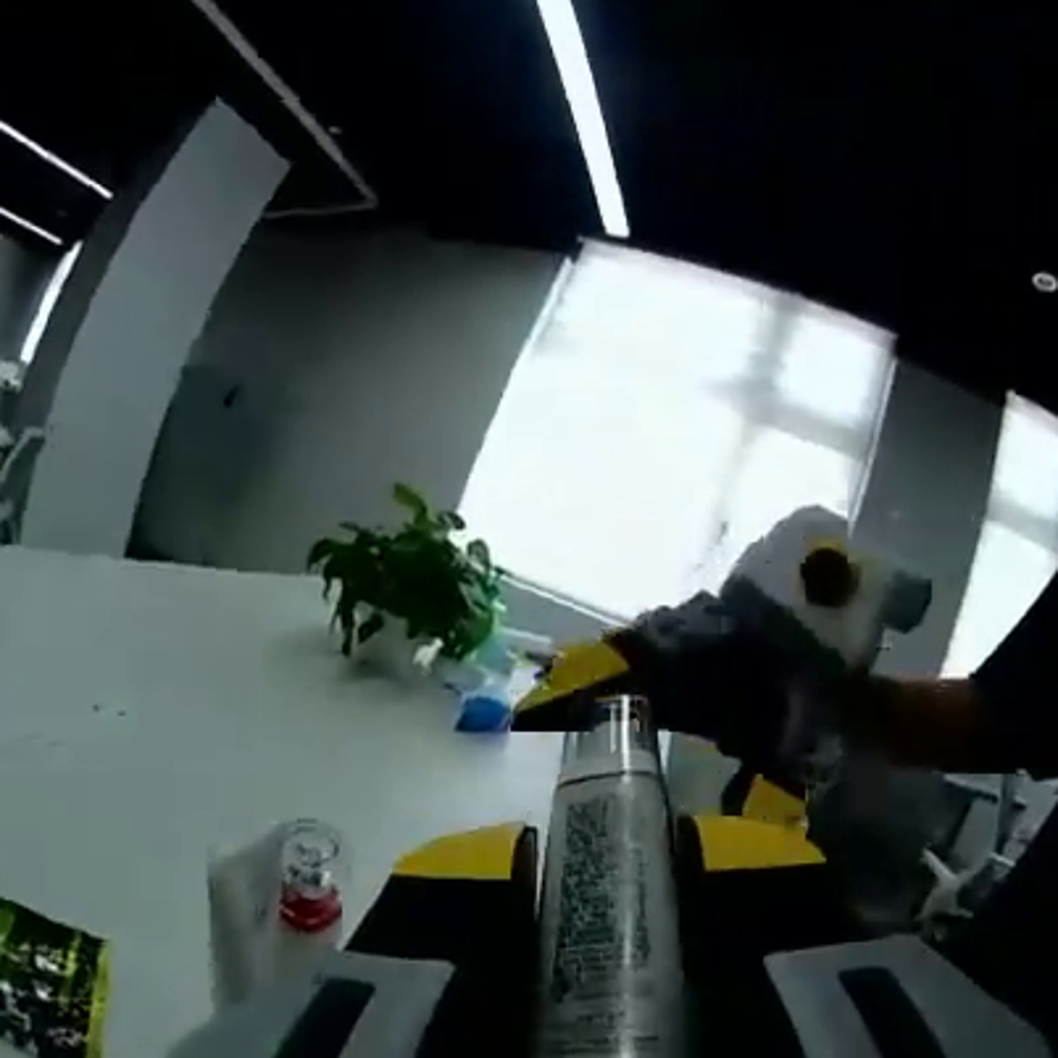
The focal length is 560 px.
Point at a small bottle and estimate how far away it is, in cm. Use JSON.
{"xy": [609, 1038], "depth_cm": 5.5}
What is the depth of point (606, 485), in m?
2.594
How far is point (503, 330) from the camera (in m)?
2.682
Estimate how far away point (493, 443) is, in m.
2.688
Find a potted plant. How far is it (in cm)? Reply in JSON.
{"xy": [417, 588], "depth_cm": 99.8}
